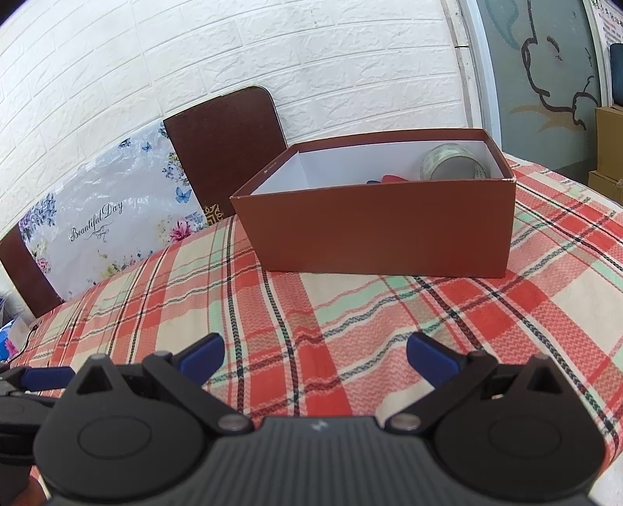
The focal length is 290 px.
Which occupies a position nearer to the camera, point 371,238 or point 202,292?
point 371,238

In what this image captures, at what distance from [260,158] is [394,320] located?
417 mm

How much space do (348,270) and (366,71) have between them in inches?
17.91

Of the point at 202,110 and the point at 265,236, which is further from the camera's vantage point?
the point at 202,110

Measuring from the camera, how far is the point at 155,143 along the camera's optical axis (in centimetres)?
46.3

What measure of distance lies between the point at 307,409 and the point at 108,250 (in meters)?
0.56

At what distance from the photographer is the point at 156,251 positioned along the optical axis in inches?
21.66

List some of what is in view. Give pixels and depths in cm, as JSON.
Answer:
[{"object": "box", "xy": [373, 230], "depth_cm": 25.2}, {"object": "tape roll", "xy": [454, 163], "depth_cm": 29.9}]

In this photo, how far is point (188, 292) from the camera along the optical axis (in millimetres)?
365

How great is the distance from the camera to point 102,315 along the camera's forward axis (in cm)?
38.9

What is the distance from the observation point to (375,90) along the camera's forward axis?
53.4 cm

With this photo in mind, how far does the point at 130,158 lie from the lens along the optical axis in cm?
45.8

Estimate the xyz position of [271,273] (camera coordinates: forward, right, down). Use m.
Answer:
(0.345, -0.048, 0.024)

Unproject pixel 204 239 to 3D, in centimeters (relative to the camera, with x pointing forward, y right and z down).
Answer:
(48.5, -18.6, -2.5)

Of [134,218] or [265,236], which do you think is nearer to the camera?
[265,236]

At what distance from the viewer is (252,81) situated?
1.563 ft

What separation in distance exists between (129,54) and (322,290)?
0.57 metres

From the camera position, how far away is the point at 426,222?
0.744 feet
